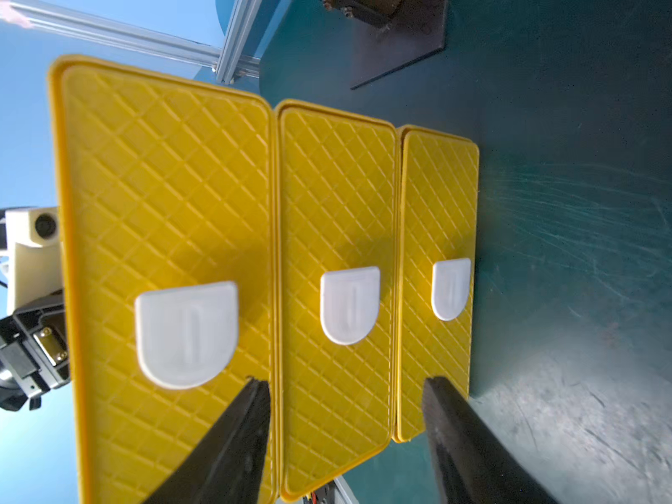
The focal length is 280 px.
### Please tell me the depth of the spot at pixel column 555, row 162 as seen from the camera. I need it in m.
roughly 0.164 metres

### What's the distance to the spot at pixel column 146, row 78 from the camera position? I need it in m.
roughly 0.102 metres

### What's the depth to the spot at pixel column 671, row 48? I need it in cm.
roughly 12.2 centimetres

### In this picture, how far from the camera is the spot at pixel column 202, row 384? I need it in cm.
roughly 12.3 centimetres

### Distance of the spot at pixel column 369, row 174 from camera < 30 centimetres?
yep

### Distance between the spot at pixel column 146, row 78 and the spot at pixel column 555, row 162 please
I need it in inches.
roughly 8.2 inches

